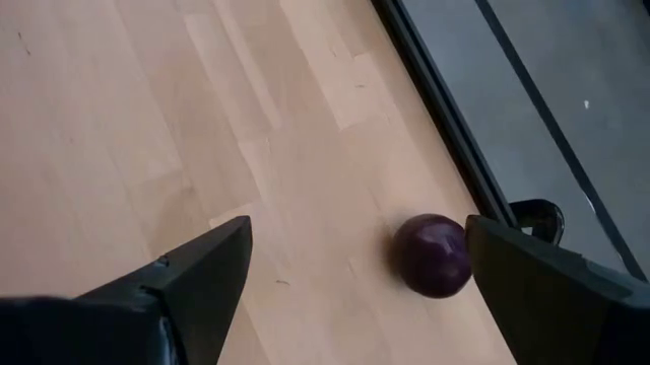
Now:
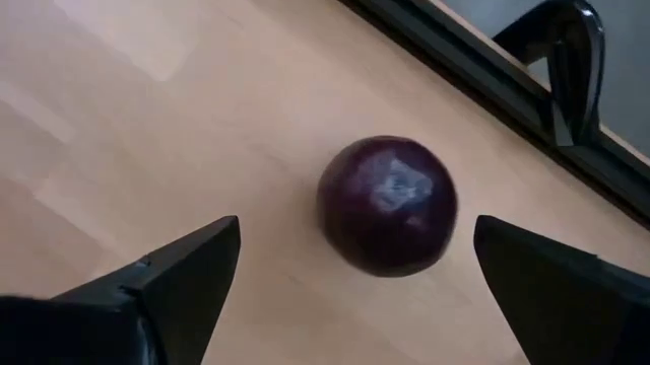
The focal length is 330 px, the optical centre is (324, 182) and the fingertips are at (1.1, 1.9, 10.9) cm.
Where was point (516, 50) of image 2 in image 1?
[518, 215]
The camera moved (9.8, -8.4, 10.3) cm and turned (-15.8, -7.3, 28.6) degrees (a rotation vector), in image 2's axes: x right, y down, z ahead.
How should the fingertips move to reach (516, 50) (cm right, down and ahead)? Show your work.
Match in image 1: (518, 215)
Lens distortion: small
Without the rotation = (518, 215) rotated by (15.8, 7.3, -28.6) degrees = (558, 2)
Disparity in y = 2 - 50 = -48 px
Pixels from centre = 2 - 182 = -180 px
Depth = (focal length * move down - pixels from centre * move ahead) / disparity = (330 * (-8.4) - (-180) * 10.3) / (-48) = (-2772 - (-1854)) / (-48) = -918 / (-48) = 19.1 cm
Right of the camera ~ 11.2 cm
Down from the camera ~ -7.8 cm
From the fingertips = (right, down, depth) - fingertips = (11.2, -7.8, 19.1) - (1.1, 1.9, 10.9) = (10.1, -9.7, 8.2) cm
Between the fingers? no
